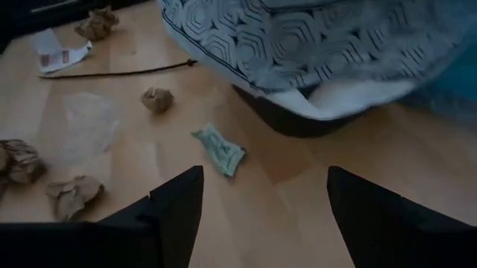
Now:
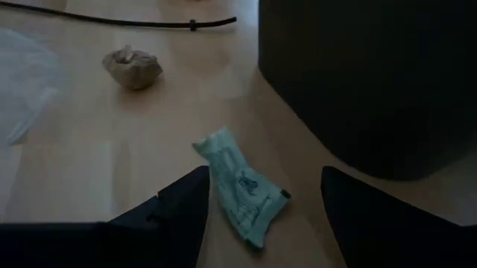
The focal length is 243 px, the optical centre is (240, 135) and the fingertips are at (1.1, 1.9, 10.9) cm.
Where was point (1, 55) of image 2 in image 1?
[85, 108]
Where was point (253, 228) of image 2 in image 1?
[227, 168]
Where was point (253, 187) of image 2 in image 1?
[228, 149]
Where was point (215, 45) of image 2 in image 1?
[206, 73]
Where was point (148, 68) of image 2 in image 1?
[165, 98]
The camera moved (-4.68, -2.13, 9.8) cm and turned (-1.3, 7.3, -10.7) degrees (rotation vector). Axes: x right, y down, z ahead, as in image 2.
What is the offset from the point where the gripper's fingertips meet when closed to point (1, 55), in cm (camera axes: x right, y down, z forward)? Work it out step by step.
Same point in image 1: (85, 108)
Lens distortion: small
Without the rotation = (85, 108) rotated by (1.3, -7.3, 10.7) degrees = (46, 65)
Parallax in x = 46 - 1 = 45 px
Pixels from centre = 46 - 240 = -194 px
Depth = (focal length * move right - pixels from centre * move ahead) / parallax = (243 * (-4.68) - (-194) * 9.8) / 45 = (-1137.24 - (-1901.2)) / 45 = 763.96 / 45 = 17.0 cm
Right of the camera: about -16.9 cm
Down from the camera: about -5.6 cm
Offset = (right, down, depth) - fingertips = (-16.9, -5.6, 17.0) - (1.1, 1.9, 10.9) = (-18.0, -7.5, 6.1) cm
Would the fingertips close on that exact spot? no
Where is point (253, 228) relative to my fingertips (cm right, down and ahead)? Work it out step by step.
Same point in image 1: (227, 168)
Lens distortion: small
Without the rotation = (227, 168) rotated by (1.3, -7.3, 10.7) degrees = (190, 157)
Parallax in y = 157 - 228 = -71 px
Pixels from centre = 157 - 135 = 22 px
Depth = (focal length * move down - pixels from centre * move ahead) / parallax = (243 * (-2.13) - 22 * 9.8) / (-71) = (-517.59 - 215.6) / (-71) = -733.19 / (-71) = 10.3 cm
Right of the camera = (x - centre x) * depth / focal length = (253 - 240) * 10.3 / 243 = 0.6 cm
Down from the camera = (y - centre y) * depth / focal length = (228 - 135) * 10.3 / 243 = 3.9 cm
Offset = (right, down, depth) - fingertips = (0.6, 3.9, 10.3) - (1.1, 1.9, 10.9) = (-0.5, 2.0, -0.6) cm
Would the fingertips close on that exact spot? maybe
